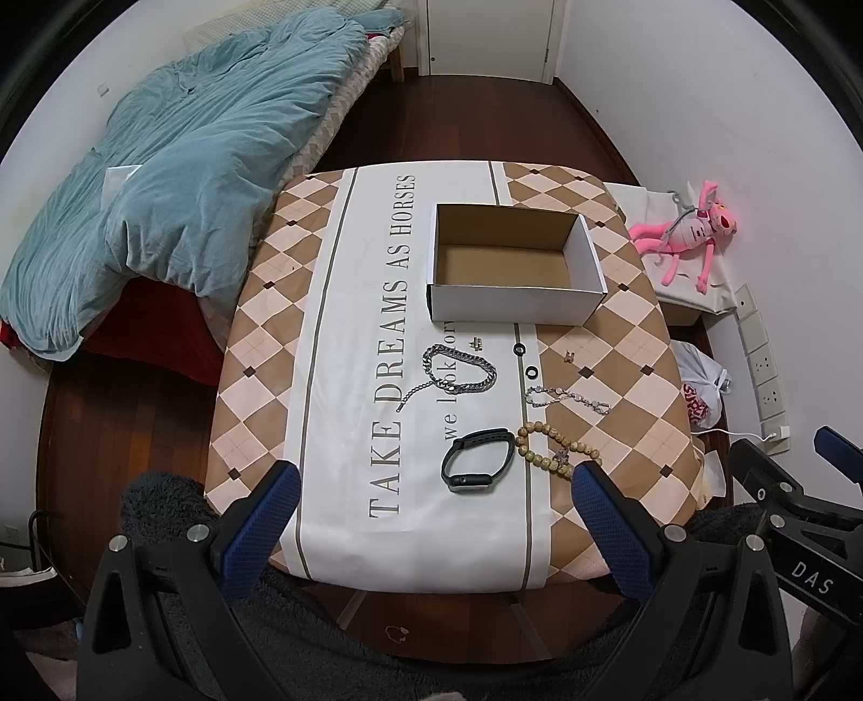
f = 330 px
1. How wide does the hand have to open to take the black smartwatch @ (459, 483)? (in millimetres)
roughly 68 mm
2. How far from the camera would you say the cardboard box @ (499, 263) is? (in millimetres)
roughly 394 mm
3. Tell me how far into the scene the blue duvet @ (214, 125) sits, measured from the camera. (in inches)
roughly 13.6 in
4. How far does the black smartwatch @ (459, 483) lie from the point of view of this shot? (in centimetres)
roughly 28.4 cm
